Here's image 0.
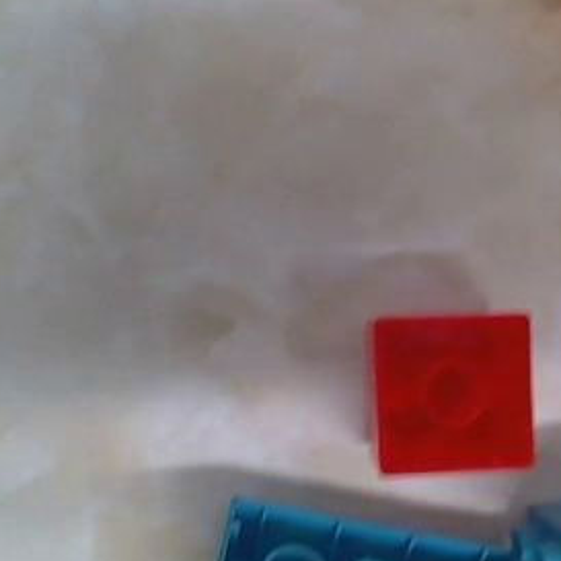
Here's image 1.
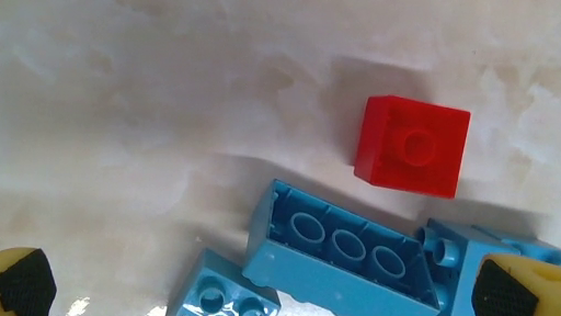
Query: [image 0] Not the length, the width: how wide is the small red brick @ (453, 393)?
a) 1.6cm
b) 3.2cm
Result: b
